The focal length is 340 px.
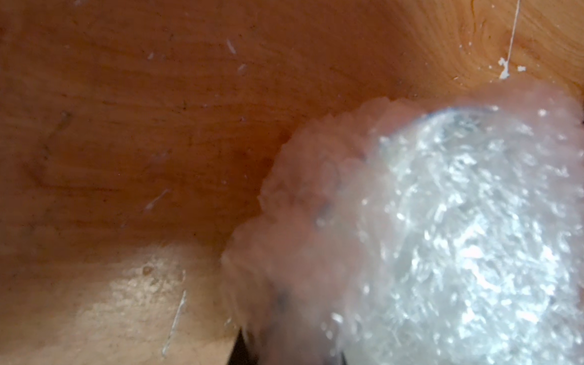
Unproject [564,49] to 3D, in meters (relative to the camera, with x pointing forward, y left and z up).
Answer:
(0.242, -0.199, 0.092)

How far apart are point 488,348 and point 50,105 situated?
145mm

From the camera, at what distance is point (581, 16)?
24.7 centimetres

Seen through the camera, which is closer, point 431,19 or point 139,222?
point 139,222

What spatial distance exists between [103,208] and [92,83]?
3.5 centimetres

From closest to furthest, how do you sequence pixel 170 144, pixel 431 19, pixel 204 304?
pixel 170 144 < pixel 204 304 < pixel 431 19

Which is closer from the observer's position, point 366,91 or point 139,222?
point 139,222

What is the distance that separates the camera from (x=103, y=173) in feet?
0.32

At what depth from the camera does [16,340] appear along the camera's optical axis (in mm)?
98

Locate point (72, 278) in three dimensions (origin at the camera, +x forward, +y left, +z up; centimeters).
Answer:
(10.1, 6.5, -2.6)

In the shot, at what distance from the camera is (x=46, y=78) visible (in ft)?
0.27

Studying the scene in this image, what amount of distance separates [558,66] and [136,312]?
11.85 inches

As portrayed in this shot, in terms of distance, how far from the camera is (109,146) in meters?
0.10

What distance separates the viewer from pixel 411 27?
5.93 inches

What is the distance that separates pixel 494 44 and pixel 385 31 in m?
0.09

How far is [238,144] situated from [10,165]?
65 millimetres

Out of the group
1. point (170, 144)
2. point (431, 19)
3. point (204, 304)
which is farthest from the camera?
point (431, 19)

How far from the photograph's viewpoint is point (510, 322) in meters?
0.12

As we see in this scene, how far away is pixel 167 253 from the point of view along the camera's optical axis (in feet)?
0.38

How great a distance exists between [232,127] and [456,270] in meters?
0.08

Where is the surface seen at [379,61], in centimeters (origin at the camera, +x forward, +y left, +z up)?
(14.5, -3.9, 5.1)

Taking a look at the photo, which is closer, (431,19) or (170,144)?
(170,144)

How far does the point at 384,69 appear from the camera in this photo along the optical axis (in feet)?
0.48
